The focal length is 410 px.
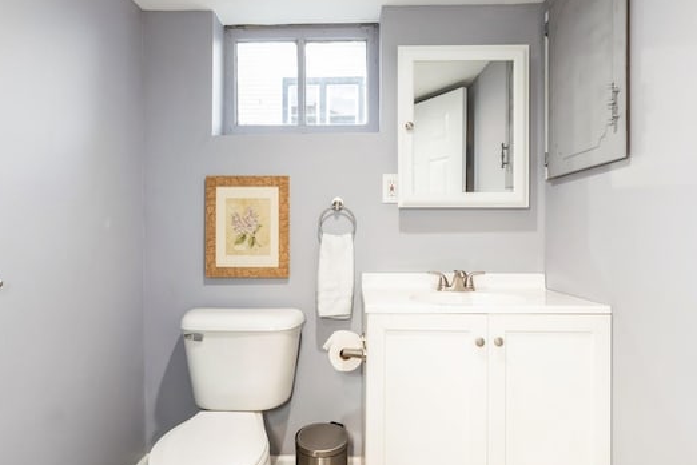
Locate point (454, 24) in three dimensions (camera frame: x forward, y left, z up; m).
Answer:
(1.84, -0.46, 0.91)

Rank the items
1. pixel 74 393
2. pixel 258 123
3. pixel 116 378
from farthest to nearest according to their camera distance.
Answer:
pixel 258 123 → pixel 116 378 → pixel 74 393

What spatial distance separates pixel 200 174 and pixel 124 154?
0.31 metres

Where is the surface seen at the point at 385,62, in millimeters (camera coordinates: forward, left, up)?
(1846, -160, 753)

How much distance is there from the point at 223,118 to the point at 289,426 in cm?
148

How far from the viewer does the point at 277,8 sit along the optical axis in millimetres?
1832

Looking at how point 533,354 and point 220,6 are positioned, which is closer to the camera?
point 533,354

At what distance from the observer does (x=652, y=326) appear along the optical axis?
1.18 meters

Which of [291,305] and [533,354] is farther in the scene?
[291,305]

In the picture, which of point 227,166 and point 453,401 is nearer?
point 453,401

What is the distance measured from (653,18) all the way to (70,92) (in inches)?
69.9

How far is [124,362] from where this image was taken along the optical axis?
5.56ft

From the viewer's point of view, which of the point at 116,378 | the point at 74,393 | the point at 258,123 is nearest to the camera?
the point at 74,393

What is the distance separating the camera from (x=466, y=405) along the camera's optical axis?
141 cm

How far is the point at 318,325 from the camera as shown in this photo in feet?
6.15

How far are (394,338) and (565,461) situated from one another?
0.69 meters

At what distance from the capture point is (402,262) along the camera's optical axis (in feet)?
6.12

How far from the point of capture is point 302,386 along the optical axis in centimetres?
187

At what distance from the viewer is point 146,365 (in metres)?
1.87

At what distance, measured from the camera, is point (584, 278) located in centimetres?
153

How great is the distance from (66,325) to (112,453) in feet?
2.06

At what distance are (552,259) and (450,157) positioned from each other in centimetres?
61

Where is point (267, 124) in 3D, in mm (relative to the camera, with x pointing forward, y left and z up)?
(2025, 399, 527)
